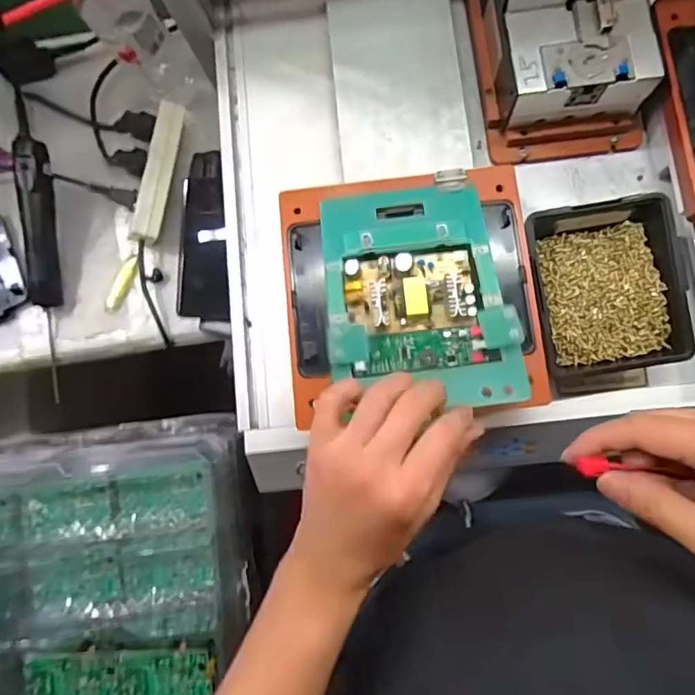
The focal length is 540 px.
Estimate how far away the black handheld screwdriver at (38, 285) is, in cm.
65.0
